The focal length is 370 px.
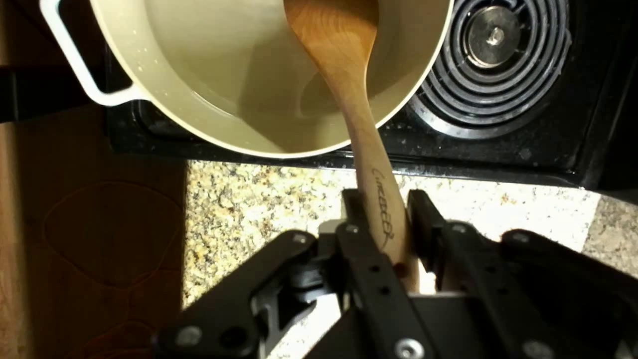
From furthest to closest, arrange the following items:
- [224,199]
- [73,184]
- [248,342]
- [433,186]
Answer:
[73,184], [433,186], [224,199], [248,342]

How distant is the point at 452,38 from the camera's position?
38.4 centimetres

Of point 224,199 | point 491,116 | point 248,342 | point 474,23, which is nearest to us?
point 248,342

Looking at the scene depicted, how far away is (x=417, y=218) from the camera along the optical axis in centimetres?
15.1

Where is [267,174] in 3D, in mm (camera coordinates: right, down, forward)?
(-67, -8, 457)

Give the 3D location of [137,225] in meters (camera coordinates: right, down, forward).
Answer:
(-0.654, 0.161, 1.303)

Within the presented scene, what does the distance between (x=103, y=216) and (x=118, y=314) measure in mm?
401

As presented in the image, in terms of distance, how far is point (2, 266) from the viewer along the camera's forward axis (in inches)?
49.78

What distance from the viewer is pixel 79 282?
1326 millimetres

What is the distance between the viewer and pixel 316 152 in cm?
28.2

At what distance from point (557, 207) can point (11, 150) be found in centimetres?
148.5

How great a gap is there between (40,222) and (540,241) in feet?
5.012

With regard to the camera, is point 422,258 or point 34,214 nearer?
point 422,258

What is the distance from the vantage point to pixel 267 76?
0.355 metres

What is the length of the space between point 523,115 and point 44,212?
1436 millimetres

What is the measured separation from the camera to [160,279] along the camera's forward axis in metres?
1.376

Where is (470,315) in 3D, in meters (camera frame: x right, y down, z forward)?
(0.037, 0.033, 0.090)

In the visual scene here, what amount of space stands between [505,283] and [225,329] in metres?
0.070

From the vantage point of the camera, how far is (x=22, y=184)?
120.1 cm

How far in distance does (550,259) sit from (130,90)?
25.8 cm

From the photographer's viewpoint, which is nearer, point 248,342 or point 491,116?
point 248,342

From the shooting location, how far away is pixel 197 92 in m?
0.331

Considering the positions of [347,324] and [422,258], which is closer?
[347,324]
